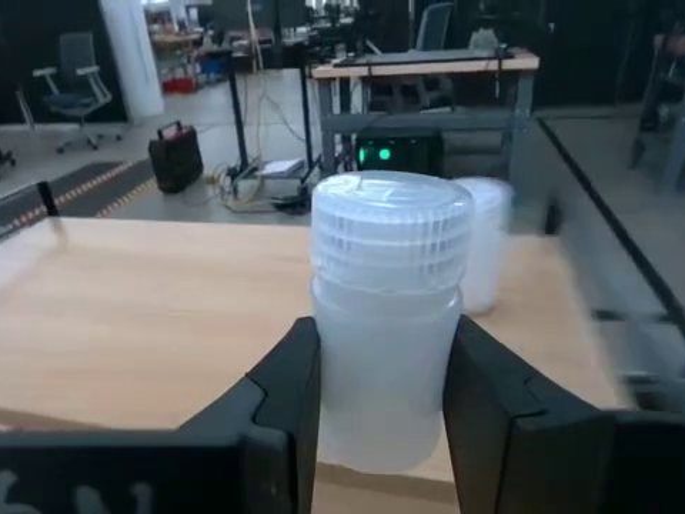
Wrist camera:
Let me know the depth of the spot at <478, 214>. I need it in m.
0.21 m.
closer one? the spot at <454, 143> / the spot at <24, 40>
The spot at <454, 143>.
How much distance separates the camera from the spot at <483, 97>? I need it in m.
2.78 m.
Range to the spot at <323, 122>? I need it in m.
2.84 m.
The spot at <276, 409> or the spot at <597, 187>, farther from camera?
The spot at <597, 187>.
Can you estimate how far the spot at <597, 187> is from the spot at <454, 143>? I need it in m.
0.93 m.
